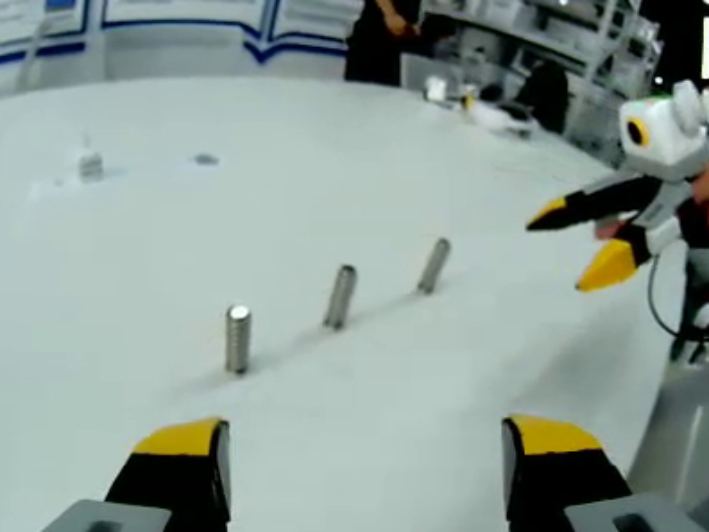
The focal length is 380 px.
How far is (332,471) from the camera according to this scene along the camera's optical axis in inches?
8.08

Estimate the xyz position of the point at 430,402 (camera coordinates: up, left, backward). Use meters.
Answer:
(-0.100, -0.055, -0.263)

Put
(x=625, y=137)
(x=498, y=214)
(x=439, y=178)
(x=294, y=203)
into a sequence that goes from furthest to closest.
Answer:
1. (x=439, y=178)
2. (x=498, y=214)
3. (x=294, y=203)
4. (x=625, y=137)

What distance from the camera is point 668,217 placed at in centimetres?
20.4

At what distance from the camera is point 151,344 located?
24.3cm

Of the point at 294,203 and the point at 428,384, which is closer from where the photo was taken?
the point at 428,384

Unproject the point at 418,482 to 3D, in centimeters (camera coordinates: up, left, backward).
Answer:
(-13.6, -3.9, -20.9)

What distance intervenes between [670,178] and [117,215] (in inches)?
20.42

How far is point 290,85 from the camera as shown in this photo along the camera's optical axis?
99.2 centimetres

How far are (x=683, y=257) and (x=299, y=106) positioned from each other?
104.5cm

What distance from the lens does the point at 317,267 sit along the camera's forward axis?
359 millimetres

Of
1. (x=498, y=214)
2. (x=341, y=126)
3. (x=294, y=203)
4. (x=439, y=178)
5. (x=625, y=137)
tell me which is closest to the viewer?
(x=625, y=137)

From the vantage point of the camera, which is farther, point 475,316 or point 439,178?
point 439,178

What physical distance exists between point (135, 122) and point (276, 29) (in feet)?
6.035

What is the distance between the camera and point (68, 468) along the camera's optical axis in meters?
0.151

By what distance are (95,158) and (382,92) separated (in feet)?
3.458

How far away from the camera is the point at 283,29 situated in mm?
1989

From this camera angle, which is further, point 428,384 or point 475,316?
point 475,316

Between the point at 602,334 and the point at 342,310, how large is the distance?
1.037ft

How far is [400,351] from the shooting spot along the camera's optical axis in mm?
297

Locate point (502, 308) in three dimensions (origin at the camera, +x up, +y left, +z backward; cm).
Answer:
(-4.6, -15.4, -37.4)

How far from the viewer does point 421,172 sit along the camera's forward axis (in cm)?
63.3

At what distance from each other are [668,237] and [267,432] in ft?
0.994
